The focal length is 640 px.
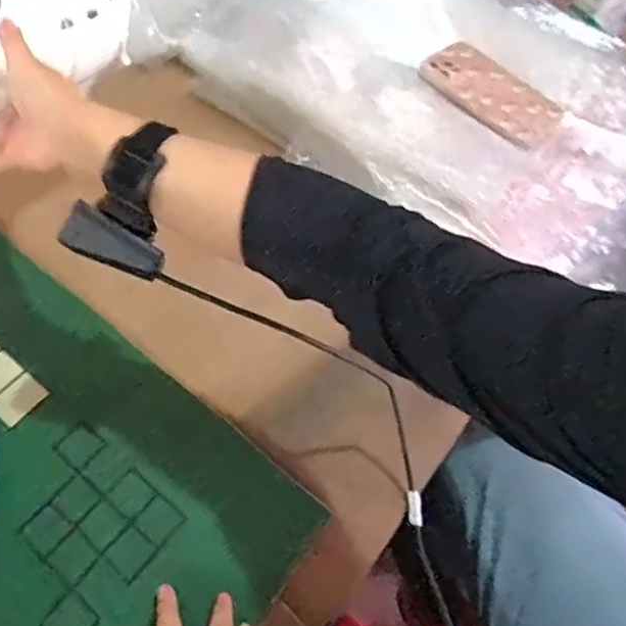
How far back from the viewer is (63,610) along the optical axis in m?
0.442

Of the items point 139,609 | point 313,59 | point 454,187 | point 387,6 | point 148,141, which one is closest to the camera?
point 148,141

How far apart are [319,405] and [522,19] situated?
0.528 meters

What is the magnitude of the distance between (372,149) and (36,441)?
408 millimetres

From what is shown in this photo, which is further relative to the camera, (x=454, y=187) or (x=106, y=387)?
(x=454, y=187)

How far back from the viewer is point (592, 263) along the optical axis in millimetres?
647

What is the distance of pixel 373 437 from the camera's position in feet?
1.771

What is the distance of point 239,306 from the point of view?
16.89 inches

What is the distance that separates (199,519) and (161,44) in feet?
1.421

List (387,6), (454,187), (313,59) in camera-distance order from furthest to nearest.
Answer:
(387,6) → (313,59) → (454,187)

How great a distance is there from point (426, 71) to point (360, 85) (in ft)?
0.305

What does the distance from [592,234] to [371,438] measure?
31.8cm

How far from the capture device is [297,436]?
1.807ft

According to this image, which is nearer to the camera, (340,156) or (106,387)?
(106,387)

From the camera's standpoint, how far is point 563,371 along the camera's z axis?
12.45 inches

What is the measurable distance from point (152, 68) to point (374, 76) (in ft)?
0.852

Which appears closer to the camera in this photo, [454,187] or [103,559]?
[103,559]

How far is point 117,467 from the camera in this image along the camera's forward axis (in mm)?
494

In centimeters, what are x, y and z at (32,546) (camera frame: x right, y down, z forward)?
(-20.1, 16.6, 45.6)

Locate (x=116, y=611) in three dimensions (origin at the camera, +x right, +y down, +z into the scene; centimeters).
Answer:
(-13.6, 20.4, 45.0)

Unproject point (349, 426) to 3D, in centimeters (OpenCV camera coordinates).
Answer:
(2.9, 9.2, 54.4)

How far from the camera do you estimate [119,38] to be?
55.5 cm

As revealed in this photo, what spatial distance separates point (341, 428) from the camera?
545mm
